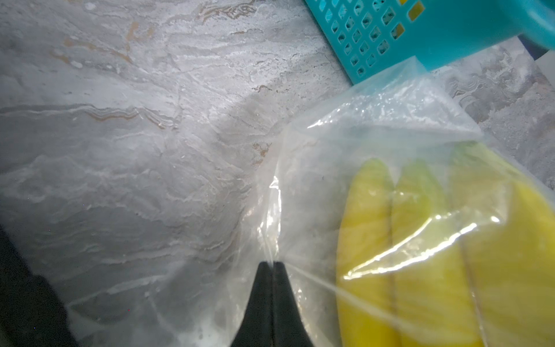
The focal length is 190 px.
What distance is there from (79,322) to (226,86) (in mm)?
145

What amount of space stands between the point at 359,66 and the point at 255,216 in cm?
13.9

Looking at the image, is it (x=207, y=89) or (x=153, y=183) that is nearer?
(x=153, y=183)

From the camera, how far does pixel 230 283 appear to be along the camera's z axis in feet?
0.373

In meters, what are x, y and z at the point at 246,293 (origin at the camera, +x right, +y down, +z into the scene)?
(-0.016, 0.072, 0.115)

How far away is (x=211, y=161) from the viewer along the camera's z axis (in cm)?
12.7

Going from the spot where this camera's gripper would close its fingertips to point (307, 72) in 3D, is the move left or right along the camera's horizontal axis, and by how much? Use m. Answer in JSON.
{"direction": "right", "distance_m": 0.030}

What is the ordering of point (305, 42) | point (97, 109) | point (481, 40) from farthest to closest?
point (305, 42)
point (97, 109)
point (481, 40)

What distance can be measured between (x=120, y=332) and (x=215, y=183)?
0.265 feet

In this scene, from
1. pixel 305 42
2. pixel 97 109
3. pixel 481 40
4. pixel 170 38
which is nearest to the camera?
pixel 481 40

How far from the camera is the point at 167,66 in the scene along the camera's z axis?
0.436 ft

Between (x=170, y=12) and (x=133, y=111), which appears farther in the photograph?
(x=170, y=12)

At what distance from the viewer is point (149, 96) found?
4.91 inches

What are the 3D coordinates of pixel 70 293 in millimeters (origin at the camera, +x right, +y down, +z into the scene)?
(-97, 58, 92)

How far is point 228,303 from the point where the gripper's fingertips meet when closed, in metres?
0.039

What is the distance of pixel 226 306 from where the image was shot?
110 millimetres

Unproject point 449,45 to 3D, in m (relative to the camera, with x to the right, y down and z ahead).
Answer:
(0.095, -0.060, 0.104)

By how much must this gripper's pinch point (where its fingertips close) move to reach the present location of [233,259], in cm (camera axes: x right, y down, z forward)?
(-2.4, 0.3, 2.2)

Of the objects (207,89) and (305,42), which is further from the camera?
(305,42)

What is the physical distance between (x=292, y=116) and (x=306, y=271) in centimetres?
10.6

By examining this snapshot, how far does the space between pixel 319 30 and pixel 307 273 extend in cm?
19.8

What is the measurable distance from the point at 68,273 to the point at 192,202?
2.45 inches

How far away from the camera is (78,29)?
121 millimetres

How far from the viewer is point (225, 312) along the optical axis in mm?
109

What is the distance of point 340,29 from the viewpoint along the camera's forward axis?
16.0cm

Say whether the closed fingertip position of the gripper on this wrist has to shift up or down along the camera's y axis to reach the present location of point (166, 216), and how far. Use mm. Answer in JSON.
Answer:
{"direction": "up", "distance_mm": 22}

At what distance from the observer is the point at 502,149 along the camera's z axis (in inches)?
9.18
